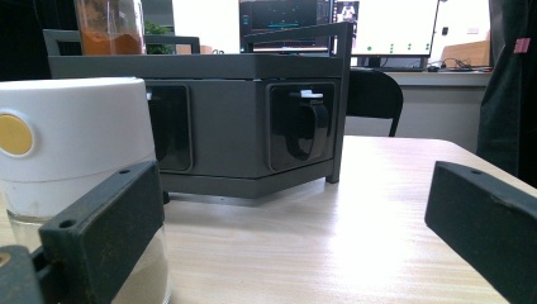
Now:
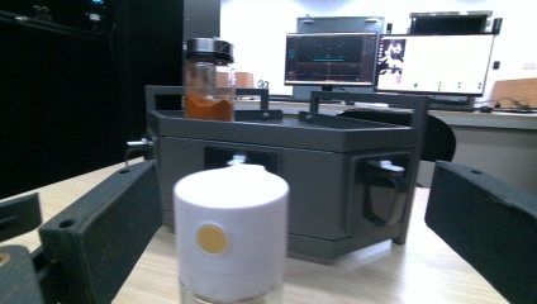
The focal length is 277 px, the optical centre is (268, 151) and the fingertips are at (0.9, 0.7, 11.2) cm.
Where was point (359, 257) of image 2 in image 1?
[288, 197]
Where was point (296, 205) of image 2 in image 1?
[212, 144]
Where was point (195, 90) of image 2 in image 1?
[89, 21]
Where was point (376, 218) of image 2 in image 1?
[303, 154]
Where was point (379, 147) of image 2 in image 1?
[298, 76]
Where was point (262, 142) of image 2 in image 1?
[169, 75]
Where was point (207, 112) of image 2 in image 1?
[106, 47]
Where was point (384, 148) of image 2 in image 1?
[304, 77]
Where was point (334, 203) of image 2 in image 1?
[252, 137]
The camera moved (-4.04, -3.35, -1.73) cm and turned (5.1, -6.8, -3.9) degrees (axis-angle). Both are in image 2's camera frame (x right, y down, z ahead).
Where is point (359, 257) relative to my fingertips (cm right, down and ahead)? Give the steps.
Match in image 1: (288, 197)
Lens distortion: small
Corrected for the turn = (288, 197) rotated by (-5.1, 6.8, 3.9) degrees = (318, 226)
Shift in x = 318 - 359 = -41 px
Pixels from centre = 318 - 268 = 50 px
Depth = (focal length * move right - pixels from centre * move ahead) / shift = (277 * (-4.04) - 50 * (-1.73)) / (-41) = (-1119.08 - (-86.5)) / (-41) = -1032.58 / (-41) = 25.2 cm
Right of the camera = (x - centre x) * depth / focal length = (359 - 268) * 25.2 / 277 = 8.3 cm
Down from the camera = (y - centre y) * depth / focal length = (257 - 151) * 25.2 / 277 = 9.6 cm
Offset = (right, down, depth) - fingertips = (8.3, 9.6, 25.2) - (0.9, 0.7, 11.2) = (7.4, 8.9, 14.0) cm
Between the fingers? no
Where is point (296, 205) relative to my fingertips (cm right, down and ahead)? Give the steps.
Match in image 1: (212, 144)
Lens distortion: small
Corrected for the turn = (212, 144) rotated by (-5.1, 6.8, 3.9) degrees = (245, 166)
Shift in x = 245 - 296 = -51 px
Pixels from centre = 245 - 268 = -23 px
Depth = (focal length * move right - pixels from centre * move ahead) / shift = (277 * (-4.04) - (-23) * (-1.73)) / (-51) = (-1119.08 - 39.79) / (-51) = -1158.87 / (-51) = 22.7 cm
Right of the camera = (x - centre x) * depth / focal length = (296 - 268) * 22.7 / 277 = 2.3 cm
Down from the camera = (y - centre y) * depth / focal length = (205 - 151) * 22.7 / 277 = 4.4 cm
Offset = (right, down, depth) - fingertips = (2.3, 4.4, 22.7) - (0.9, 0.7, 11.2) = (1.4, 3.7, 11.5) cm
Between the fingers? no
